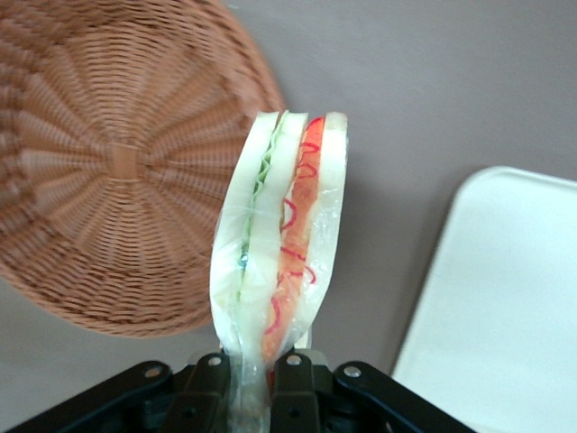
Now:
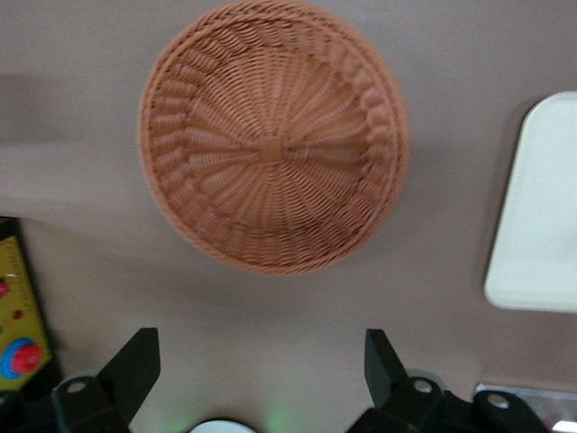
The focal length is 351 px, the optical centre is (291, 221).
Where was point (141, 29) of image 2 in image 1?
out of view
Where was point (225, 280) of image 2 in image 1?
[58, 321]
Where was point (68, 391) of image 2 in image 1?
on the gripper
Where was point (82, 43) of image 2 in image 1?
out of view
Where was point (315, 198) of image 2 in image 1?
[179, 239]
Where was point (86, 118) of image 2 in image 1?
out of view
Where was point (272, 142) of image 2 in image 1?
[126, 152]
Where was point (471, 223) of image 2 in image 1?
[377, 310]
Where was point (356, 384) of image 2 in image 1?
out of view
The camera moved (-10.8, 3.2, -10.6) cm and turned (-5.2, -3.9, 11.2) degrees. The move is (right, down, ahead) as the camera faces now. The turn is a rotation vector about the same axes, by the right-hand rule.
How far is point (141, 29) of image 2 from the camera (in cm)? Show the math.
Match in image 1: out of view, so can't triangulate
Depth by eye ≈ 39.2 cm
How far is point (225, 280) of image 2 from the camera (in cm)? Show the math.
Match in image 1: (58, 321)
Lens distortion: small
Without the rotation = (58, 321) rotated by (5.2, 3.9, -11.2) degrees = (115, 322)
Disparity in x = 115 - 225 = -110 px
Pixels from centre = 115 - 291 = -176 px
Depth = (focal length * move right - pixels from centre * move ahead) / disparity = (351 * (-10.8) - (-176) * (-10.6)) / (-110) = (-3790.8 - 1865.6) / (-110) = -5656.4 / (-110) = 51.4 cm
